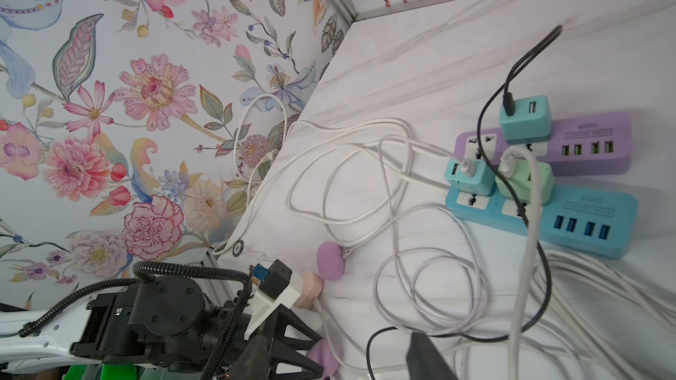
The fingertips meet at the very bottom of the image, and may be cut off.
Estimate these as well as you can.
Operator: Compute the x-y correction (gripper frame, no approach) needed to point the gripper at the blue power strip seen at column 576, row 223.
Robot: right by 22.4 centimeters, then down by 4.3 centimeters
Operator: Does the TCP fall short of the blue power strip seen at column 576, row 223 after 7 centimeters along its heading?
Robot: yes
